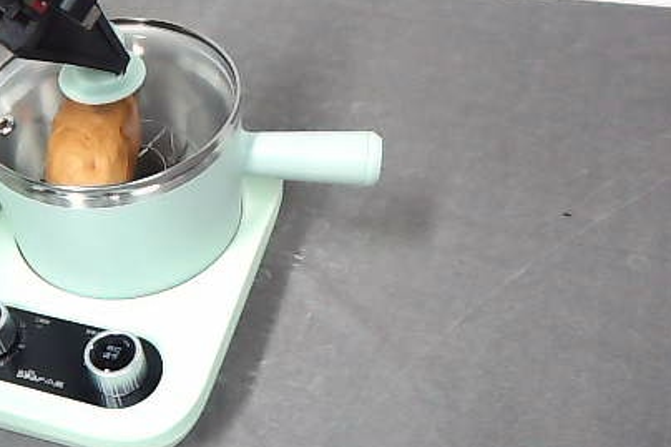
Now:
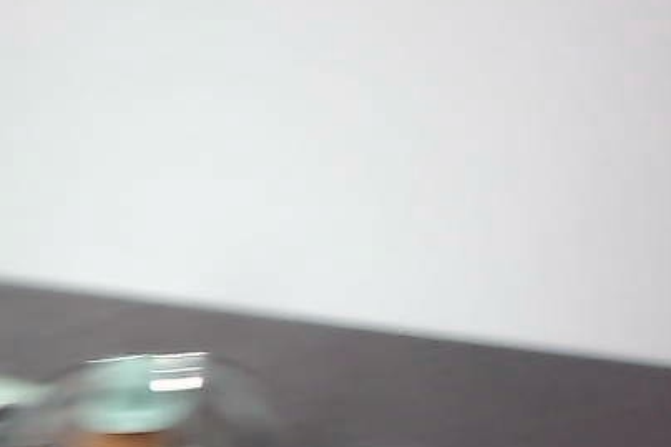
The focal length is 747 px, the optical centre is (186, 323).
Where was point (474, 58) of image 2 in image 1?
out of view
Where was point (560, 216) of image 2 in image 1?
out of view
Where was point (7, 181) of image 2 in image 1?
out of view
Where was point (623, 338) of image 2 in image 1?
out of view
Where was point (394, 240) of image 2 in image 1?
out of view
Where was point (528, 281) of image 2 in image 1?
out of view
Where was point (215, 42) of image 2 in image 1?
out of view
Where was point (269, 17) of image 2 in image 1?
out of view
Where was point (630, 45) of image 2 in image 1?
out of view
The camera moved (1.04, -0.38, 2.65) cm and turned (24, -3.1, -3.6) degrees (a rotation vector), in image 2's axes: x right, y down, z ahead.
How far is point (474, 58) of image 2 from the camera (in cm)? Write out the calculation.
In image 1: out of view, so can't triangulate
Depth: about 64.9 cm
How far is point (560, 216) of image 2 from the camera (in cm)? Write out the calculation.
In image 1: out of view, so can't triangulate
Depth: about 68.0 cm
